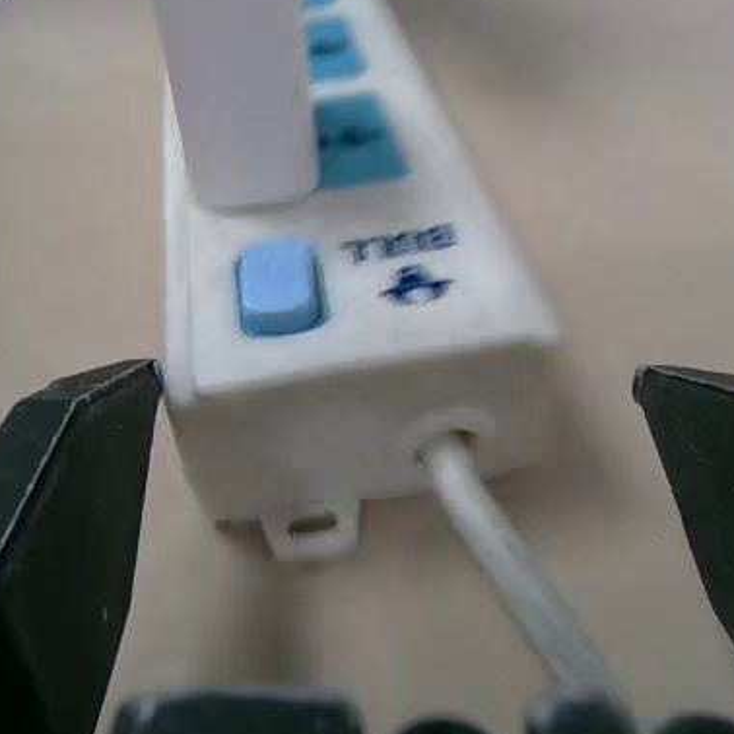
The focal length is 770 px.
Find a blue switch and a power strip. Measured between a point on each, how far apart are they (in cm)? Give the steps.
Blue switch: pixel (274, 272), depth ≈ 11.1 cm
Power strip: pixel (362, 321), depth ≈ 10.7 cm
Difference in the image plane ≈ 1.4 cm
Depth difference = 11.1 − 10.7 = 0.4 cm
Total distance = √(difference in the image plane² + depth difference²) = √(1.4² + 0.4²) = 1.5 cm
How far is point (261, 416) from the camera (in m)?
0.105
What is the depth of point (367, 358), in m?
0.102
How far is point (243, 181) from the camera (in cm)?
12.6
